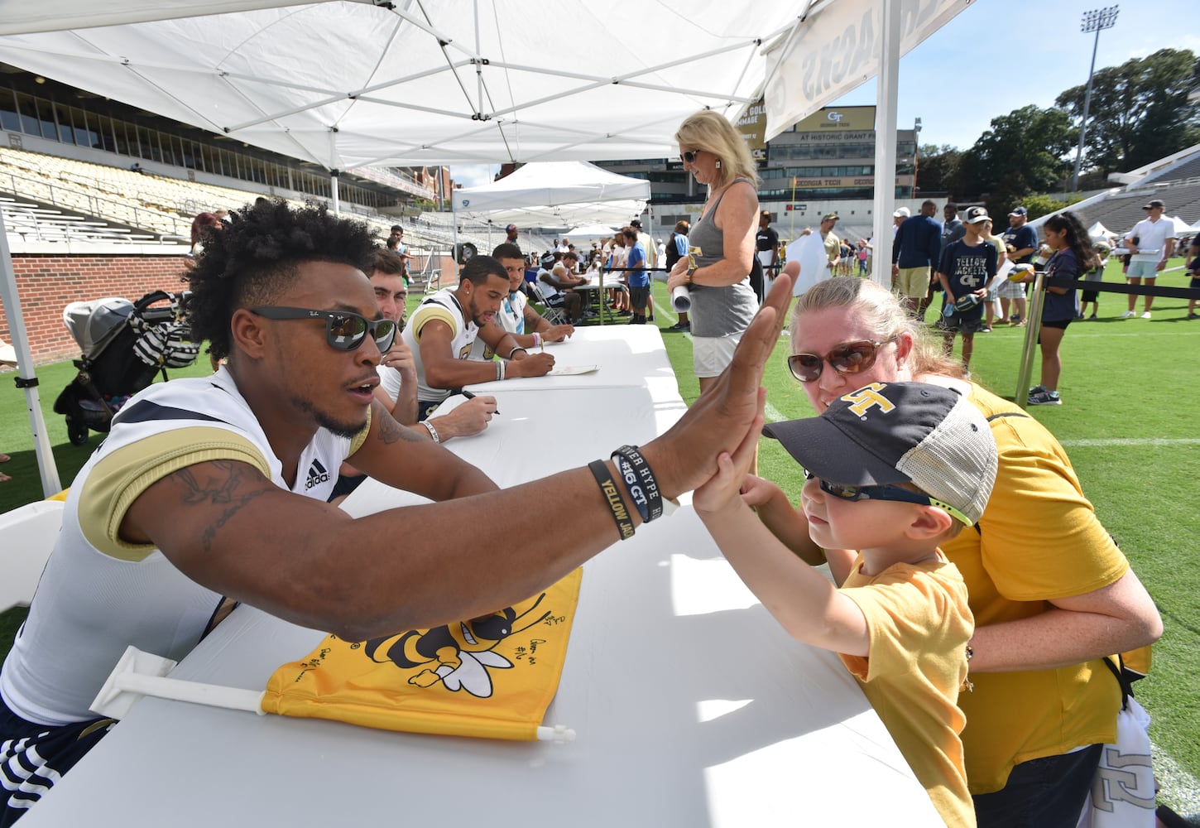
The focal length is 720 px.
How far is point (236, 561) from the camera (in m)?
0.650
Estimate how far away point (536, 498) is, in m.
0.651
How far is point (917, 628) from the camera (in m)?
0.697
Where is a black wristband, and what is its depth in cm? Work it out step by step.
Pixel: (613, 498)
Edge pixels: (595, 459), (630, 536)
Size in the image = √((630 − 595)² + (536 − 459)²) = 85 px
True size ≈ 7.8 cm
Depth = focal length × true size ÷ size in the image = 720 × 7.8 ÷ 85 = 66.1 cm
